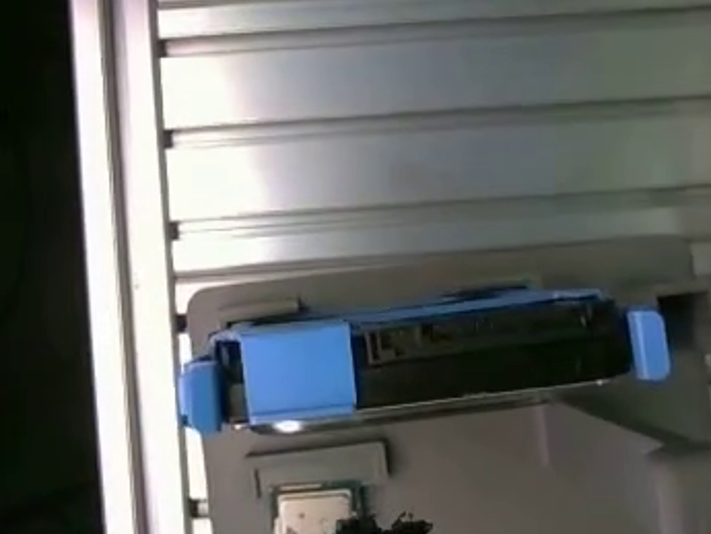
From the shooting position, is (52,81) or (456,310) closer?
(456,310)

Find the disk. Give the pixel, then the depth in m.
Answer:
(429, 355), 0.197 m

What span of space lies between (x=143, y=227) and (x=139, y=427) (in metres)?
0.09

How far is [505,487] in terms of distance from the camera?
0.34 meters

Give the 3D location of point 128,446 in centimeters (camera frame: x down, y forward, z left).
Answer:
(7.6, 34.0, 9.6)

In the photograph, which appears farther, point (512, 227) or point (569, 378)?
point (512, 227)

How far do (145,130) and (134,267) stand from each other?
58mm

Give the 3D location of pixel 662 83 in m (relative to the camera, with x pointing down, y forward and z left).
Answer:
(-0.080, 0.359, -0.134)

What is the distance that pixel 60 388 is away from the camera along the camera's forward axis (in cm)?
109.9

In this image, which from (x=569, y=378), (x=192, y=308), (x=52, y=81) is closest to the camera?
(x=569, y=378)

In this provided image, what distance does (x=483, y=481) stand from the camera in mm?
344

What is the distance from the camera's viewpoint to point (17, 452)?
43.04 inches

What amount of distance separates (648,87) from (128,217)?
23.2 centimetres

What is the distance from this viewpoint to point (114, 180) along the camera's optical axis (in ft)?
1.12

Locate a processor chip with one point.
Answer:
(314, 530)

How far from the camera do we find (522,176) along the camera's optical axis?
35.4cm

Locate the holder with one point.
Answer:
(571,483)

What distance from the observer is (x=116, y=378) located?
340 mm

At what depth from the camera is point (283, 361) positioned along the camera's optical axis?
0.19m

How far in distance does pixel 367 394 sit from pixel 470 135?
18.6cm
